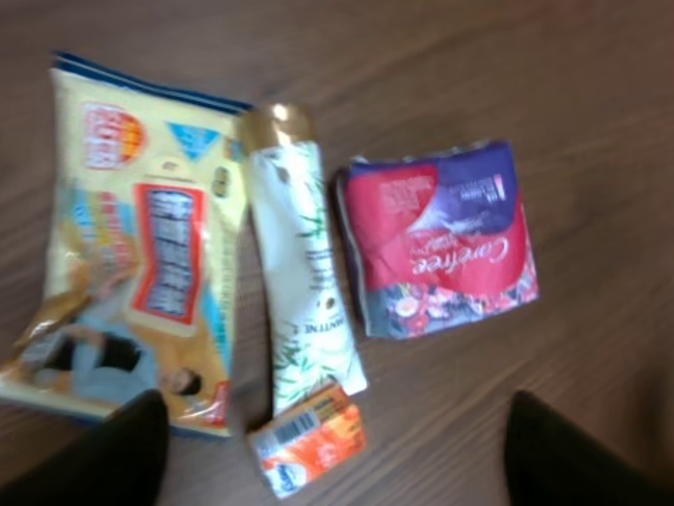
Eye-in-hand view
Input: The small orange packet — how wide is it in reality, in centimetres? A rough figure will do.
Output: 5
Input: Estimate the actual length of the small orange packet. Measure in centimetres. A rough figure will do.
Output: 7
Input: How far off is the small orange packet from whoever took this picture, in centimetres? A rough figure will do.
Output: 30
